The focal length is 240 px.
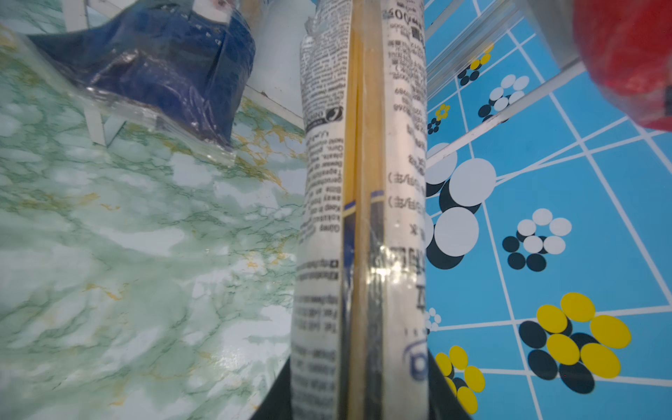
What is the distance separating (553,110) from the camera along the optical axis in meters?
0.319

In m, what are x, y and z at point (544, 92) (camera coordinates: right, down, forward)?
(0.147, -0.082, 0.184)

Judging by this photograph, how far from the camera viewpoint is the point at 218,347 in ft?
0.795

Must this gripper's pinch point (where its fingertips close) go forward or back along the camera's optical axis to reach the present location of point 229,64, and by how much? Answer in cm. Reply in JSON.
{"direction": "forward", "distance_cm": 4.6}

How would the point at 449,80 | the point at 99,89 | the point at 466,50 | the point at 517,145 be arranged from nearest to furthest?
the point at 99,89
the point at 517,145
the point at 466,50
the point at 449,80

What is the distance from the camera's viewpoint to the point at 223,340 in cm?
24.7

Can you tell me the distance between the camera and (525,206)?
32.0cm

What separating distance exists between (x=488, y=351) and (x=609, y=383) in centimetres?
11.3

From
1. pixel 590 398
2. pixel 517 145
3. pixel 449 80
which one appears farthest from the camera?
pixel 449 80

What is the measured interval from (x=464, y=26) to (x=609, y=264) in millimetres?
397

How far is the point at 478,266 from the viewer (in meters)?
0.351

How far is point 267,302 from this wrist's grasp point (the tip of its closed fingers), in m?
0.229

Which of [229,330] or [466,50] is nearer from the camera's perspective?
[229,330]

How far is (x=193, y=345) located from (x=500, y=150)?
458mm

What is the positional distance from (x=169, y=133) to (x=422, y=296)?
5.62 inches

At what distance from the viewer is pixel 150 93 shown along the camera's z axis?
0.362 ft

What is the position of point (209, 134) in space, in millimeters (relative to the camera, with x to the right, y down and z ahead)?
(-76, -34, 122)

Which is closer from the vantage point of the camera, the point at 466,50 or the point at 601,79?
the point at 601,79

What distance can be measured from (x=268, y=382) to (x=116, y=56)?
29.0 cm

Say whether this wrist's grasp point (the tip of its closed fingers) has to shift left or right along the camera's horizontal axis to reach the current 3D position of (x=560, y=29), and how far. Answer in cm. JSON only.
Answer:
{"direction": "right", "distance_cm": 13.3}

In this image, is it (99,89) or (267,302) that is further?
(267,302)

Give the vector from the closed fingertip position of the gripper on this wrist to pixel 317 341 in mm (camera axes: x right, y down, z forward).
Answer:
(-8, -19, -37)

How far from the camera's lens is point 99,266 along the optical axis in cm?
21.1

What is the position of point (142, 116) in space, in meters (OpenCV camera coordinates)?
(-0.104, -0.041, 0.114)

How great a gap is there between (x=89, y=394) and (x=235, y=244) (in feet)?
0.498

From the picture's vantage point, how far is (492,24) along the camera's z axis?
1.268ft

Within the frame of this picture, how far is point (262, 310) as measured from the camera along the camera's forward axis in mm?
281
